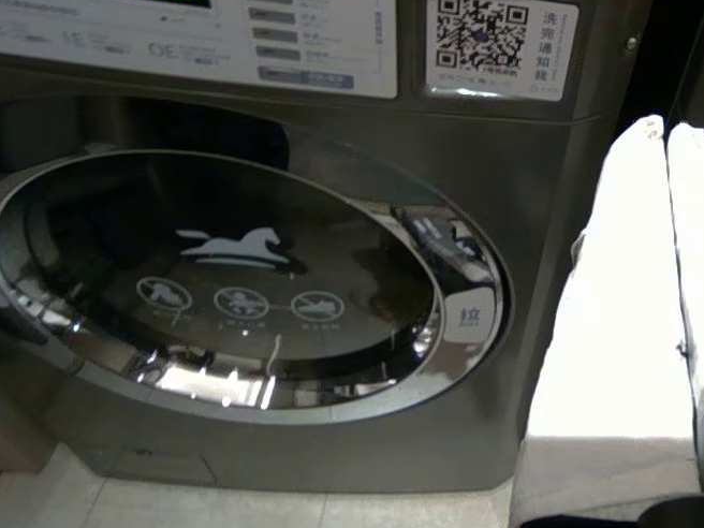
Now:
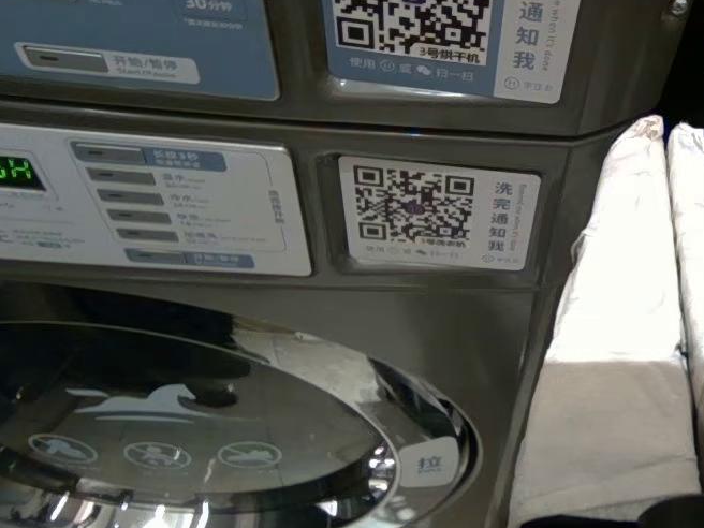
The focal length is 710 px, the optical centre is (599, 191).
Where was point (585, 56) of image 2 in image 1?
out of view
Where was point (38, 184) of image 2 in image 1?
[206, 2]
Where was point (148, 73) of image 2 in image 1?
out of view
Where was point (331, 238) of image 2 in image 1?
[414, 63]
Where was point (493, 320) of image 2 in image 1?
[533, 153]
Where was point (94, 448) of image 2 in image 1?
[191, 292]
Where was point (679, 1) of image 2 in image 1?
out of view
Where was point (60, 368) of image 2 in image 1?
[175, 207]
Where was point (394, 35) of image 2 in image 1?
out of view
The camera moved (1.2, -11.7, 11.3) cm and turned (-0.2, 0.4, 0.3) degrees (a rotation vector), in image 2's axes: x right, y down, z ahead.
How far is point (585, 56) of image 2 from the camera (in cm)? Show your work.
Match in image 1: out of view, so can't triangulate
Depth by eye ≈ 30.2 cm
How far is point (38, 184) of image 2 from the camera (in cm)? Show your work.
Match in image 1: (206, 2)
Lens distortion: small
With the camera's turn undone = (206, 2) rotated by (0.2, -0.4, -0.3) degrees = (198, 1)
Disparity in y = 1 - 184 = -183 px
Pixels from centre = 1 - 191 = -190 px
Depth = (focal length * move down - pixels from centre * move ahead) / disparity = (710 * (-11.7) - (-190) * 11.3) / (-183) = (-8307 - (-2147)) / (-183) = -6160 / (-183) = 33.7 cm
